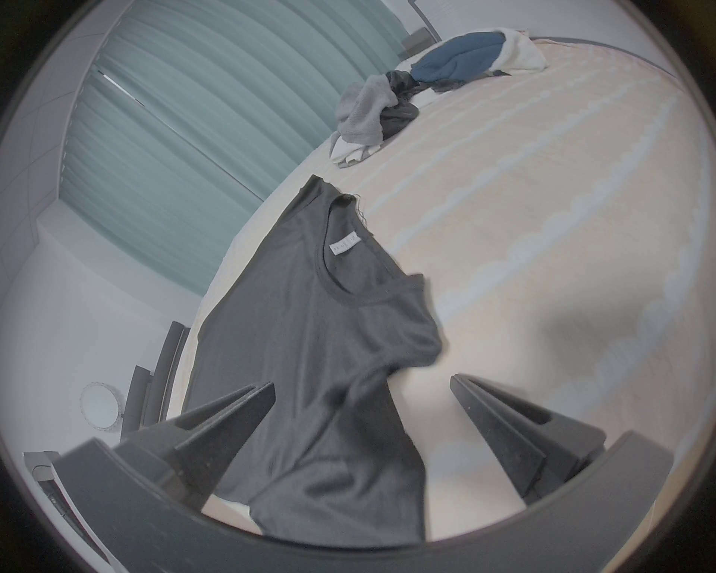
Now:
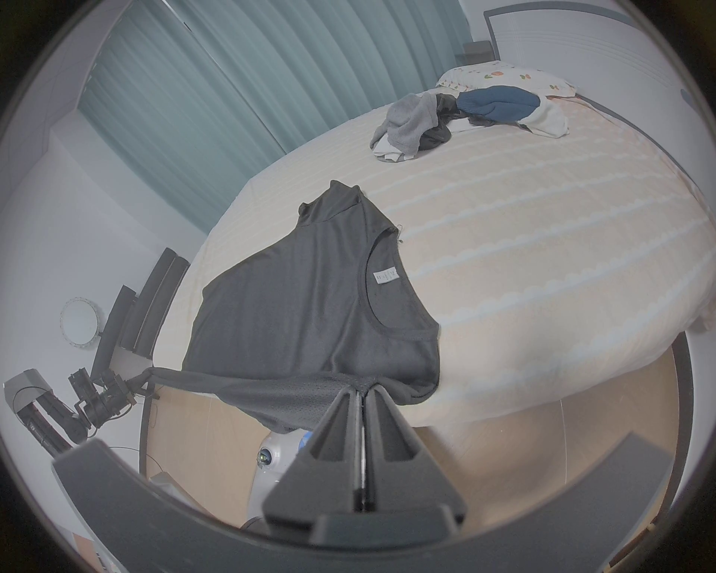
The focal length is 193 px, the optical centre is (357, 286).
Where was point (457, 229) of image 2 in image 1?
[483, 205]
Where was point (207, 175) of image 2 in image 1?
[195, 242]
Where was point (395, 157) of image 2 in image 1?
[358, 155]
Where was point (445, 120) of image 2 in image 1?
[406, 97]
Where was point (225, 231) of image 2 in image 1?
[210, 296]
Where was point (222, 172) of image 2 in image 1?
[208, 236]
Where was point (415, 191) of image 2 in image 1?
[392, 179]
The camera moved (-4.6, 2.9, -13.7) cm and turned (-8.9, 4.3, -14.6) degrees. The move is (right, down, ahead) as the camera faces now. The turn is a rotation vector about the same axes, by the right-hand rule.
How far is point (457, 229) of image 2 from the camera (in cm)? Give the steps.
Match in image 1: (483, 205)
Lens distortion: too large to triangulate
Estimated depth ≈ 25.6 cm
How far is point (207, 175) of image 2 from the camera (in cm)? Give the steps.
Match in image 1: (195, 242)
Lens distortion: too large to triangulate
Estimated depth ≈ 146.7 cm
